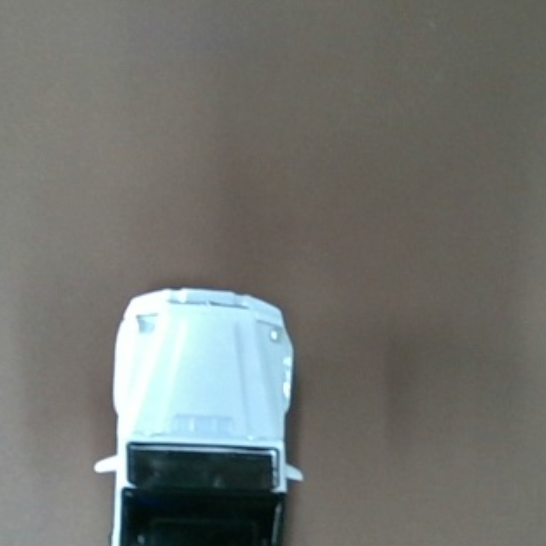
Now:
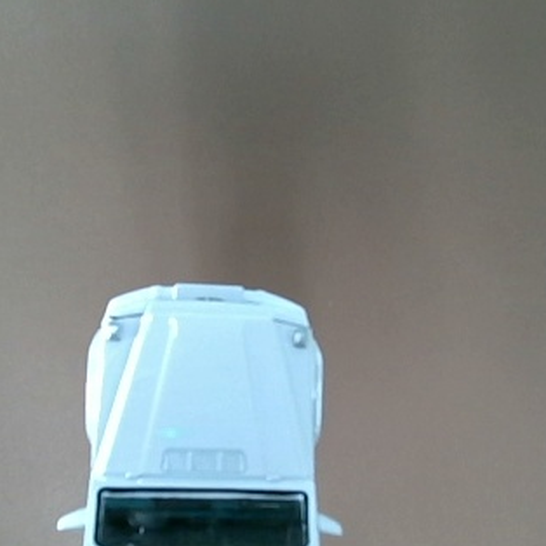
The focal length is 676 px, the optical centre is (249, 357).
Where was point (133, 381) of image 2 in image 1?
moved
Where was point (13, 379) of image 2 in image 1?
out of view
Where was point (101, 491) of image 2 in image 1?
moved
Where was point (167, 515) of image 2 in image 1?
moved
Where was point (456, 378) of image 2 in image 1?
[165, 59]
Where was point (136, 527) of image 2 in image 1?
moved
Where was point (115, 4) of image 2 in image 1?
out of view
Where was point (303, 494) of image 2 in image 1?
moved
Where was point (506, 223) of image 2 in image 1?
out of view
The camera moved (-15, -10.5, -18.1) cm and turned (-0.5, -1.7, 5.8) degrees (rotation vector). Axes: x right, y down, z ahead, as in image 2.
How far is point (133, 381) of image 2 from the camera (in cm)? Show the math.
In image 1: it moved, so can't triangulate
Estimated depth ≈ 13.4 cm
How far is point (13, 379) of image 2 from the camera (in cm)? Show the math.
In image 1: out of view, so can't triangulate
Estimated depth ≈ 37.0 cm
